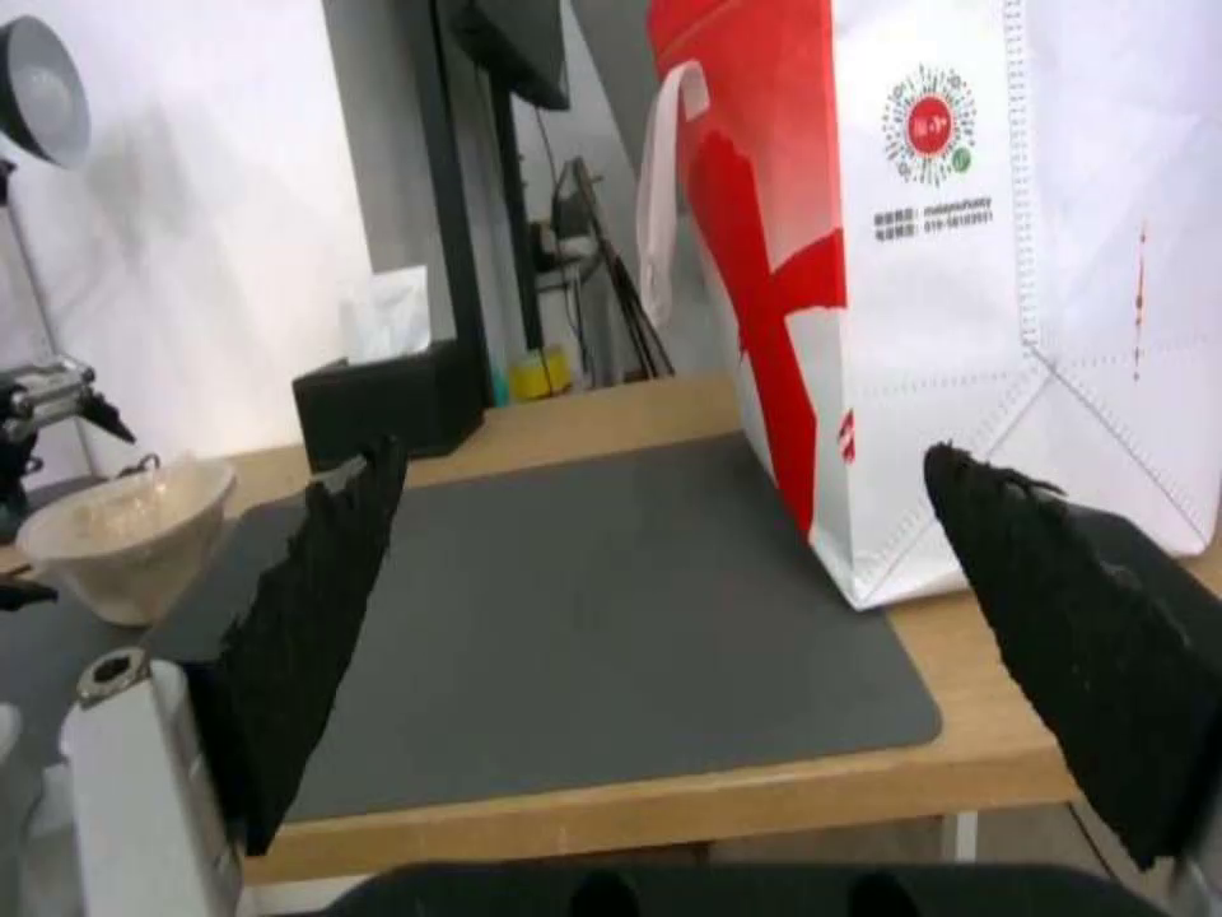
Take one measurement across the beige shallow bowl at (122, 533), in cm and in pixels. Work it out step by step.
Actual size ~ 14.9 cm
Endpoints: (75, 594), (177, 464)
Size in pixels = sqrt((177 - 75)**2 + (594 - 464)**2) = 165 px
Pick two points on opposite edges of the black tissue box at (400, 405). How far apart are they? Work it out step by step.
Actual size ~ 22.8 cm
Endpoints: (301, 425), (480, 390)
Size in pixels = sqrt((480 - 301)**2 + (425 - 390)**2) = 182 px
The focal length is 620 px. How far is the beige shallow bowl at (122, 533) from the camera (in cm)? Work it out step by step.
Depth = focal length * actual size / size in pixels = 620 * 14.9 / 165 = 56.0 cm
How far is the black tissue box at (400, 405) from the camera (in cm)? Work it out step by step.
Depth = focal length * actual size / size in pixels = 620 * 22.8 / 182 = 77.7 cm
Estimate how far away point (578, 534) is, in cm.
51.8
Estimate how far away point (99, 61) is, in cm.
87.2
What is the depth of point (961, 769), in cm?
28.4
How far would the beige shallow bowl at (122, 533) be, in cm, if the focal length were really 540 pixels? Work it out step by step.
Depth = focal length * actual size / size in pixels = 540 * 14.9 / 165 = 48.8 cm
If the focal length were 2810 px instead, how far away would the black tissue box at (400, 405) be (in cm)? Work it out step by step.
Depth = focal length * actual size / size in pixels = 2810 * 22.8 / 182 = 352.0 cm
